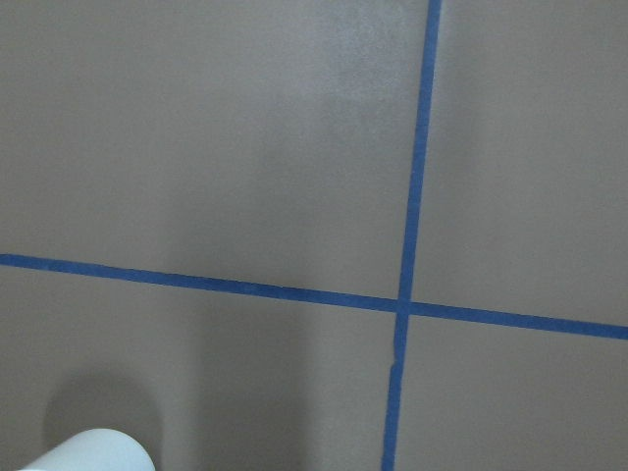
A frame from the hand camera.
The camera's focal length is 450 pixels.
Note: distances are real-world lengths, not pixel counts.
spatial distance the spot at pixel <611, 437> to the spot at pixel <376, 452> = 0.177 m
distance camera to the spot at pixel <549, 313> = 0.346 m
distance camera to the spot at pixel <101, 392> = 0.363 m
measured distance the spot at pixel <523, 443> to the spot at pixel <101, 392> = 0.331 m
